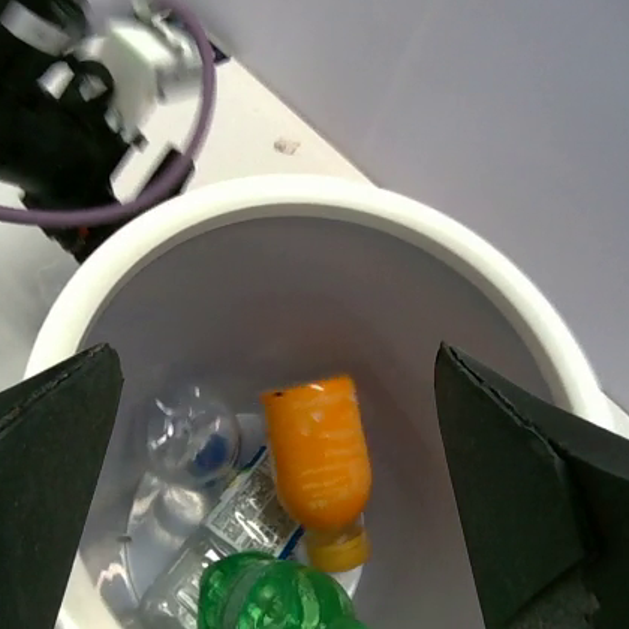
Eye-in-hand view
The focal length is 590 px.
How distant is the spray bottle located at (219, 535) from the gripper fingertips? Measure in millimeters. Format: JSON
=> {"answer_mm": null}
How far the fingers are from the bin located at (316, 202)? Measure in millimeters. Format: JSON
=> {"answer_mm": 167}
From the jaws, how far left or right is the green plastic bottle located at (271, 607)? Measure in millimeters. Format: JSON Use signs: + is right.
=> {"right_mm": -8}
